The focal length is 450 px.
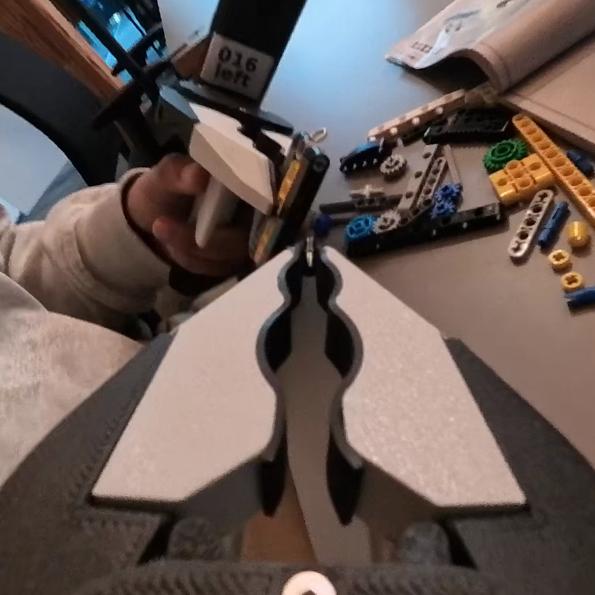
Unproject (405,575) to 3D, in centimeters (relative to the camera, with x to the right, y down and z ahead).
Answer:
(1.3, 3.2, 5.2)

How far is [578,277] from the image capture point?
174mm

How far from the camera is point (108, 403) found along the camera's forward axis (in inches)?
3.17

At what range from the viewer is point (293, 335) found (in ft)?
0.835

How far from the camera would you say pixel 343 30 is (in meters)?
0.488

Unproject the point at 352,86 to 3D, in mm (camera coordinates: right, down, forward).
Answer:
(50, -189, 398)

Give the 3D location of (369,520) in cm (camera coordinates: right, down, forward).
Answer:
(1.2, 3.6, 7.5)

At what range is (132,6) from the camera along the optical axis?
10.869ft

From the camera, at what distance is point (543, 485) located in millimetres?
66

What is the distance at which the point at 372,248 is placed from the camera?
9.85 inches

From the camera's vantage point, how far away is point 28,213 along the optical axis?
425.9 centimetres

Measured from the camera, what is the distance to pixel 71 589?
2.21 inches
